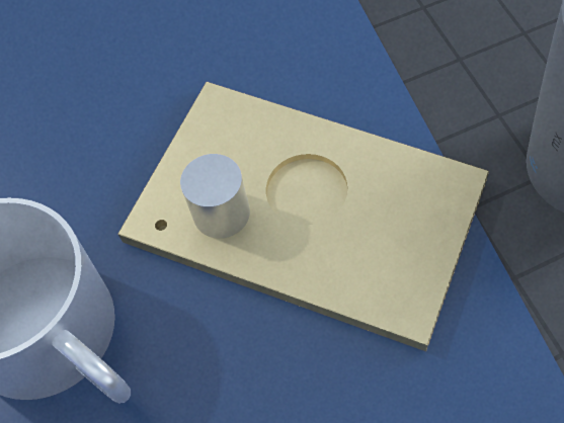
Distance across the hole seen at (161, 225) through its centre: 8 mm
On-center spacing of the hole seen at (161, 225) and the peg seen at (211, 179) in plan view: 37 mm
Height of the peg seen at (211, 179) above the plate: 40 mm
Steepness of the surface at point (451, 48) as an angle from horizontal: 0 deg
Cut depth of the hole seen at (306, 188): 6 mm
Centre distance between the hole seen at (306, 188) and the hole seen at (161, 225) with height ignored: 91 mm
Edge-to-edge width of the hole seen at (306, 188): 51 mm
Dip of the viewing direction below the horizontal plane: 62 deg
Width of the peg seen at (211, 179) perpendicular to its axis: 35 mm
